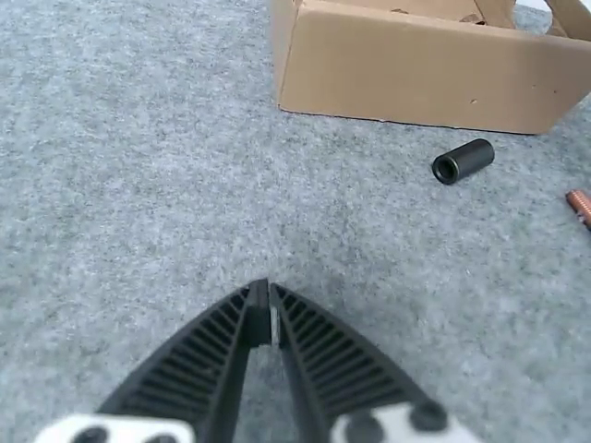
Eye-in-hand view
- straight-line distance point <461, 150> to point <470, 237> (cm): 5.1
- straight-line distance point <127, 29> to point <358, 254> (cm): 20.5
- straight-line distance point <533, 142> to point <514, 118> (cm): 2.8
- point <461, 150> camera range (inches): 9.5
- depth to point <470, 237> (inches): 9.0
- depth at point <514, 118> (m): 0.271
